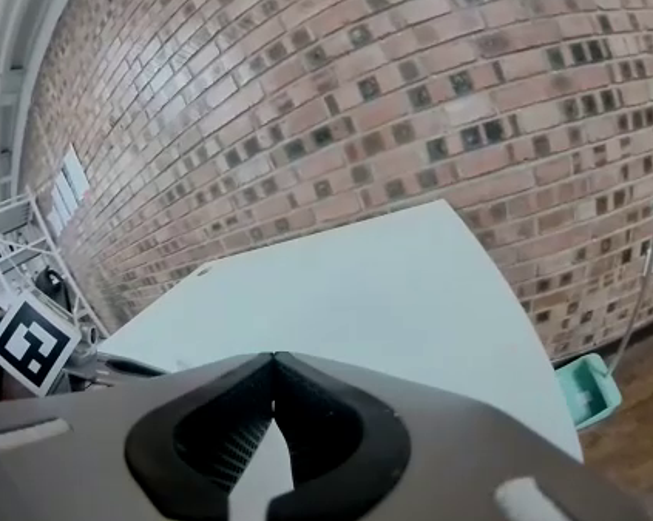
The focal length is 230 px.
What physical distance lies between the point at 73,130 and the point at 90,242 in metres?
0.74

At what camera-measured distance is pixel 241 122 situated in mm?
529

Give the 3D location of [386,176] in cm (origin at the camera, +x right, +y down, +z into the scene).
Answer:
(14.5, -19.3, 53.1)

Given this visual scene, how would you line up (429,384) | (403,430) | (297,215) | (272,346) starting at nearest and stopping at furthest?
(403,430), (429,384), (272,346), (297,215)

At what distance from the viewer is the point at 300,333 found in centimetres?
29.9

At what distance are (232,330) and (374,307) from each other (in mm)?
224

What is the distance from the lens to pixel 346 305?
1.043ft

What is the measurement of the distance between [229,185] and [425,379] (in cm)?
66.3

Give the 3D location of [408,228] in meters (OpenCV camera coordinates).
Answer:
(0.159, -0.059, 0.451)

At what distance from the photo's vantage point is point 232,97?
0.50 metres

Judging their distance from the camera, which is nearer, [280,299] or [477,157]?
[280,299]

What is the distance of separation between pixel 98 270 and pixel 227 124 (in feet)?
5.06

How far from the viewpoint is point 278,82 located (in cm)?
46.4

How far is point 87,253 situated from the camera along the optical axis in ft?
3.64

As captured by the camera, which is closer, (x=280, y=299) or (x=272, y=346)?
(x=272, y=346)

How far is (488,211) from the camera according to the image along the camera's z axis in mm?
514

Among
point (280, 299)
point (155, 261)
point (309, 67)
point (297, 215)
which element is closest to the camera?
point (280, 299)

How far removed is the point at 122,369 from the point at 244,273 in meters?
0.40

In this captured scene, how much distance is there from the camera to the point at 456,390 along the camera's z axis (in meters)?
0.16

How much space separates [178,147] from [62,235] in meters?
1.77

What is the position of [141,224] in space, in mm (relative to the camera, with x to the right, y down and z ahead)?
(-805, -152, 806)

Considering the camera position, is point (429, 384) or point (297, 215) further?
point (297, 215)

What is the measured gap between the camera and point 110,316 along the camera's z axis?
1.47 meters
